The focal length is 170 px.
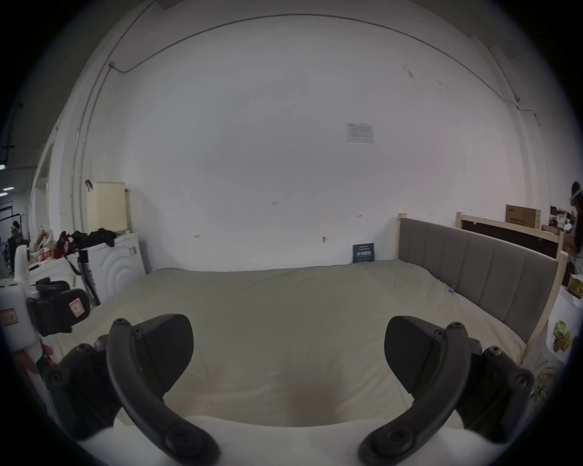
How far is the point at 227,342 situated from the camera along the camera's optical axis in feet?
1.641

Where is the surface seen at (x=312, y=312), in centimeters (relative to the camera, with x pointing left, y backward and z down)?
(-8.6, -66.8, 33.2)

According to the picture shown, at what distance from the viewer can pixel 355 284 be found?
86.8 cm

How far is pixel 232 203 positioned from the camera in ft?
3.914

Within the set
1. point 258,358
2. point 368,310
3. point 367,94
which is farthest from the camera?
point 367,94

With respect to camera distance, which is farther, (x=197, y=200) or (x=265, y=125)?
(x=197, y=200)

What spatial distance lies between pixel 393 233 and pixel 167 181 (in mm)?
1896

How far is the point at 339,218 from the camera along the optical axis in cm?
121.0

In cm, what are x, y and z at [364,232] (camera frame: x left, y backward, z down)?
(-54.8, -122.7, -0.6)

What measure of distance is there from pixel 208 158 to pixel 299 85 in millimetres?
921

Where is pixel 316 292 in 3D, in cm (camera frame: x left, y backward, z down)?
(-12.7, -83.1, 29.9)

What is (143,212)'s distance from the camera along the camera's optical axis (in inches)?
47.43

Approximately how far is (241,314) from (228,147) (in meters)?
1.109

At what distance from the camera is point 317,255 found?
125.2 cm

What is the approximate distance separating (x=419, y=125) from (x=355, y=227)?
45.02 inches

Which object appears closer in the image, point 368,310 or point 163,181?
point 368,310

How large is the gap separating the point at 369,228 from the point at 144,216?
1.951 meters

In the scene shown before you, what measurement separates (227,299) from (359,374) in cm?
67.8

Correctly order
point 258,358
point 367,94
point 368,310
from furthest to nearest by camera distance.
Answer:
1. point 367,94
2. point 368,310
3. point 258,358

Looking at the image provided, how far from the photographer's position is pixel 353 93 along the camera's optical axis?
1.033 meters

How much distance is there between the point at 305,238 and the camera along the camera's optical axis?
1233mm

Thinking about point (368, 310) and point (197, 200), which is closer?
point (368, 310)

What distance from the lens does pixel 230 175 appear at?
1160 millimetres
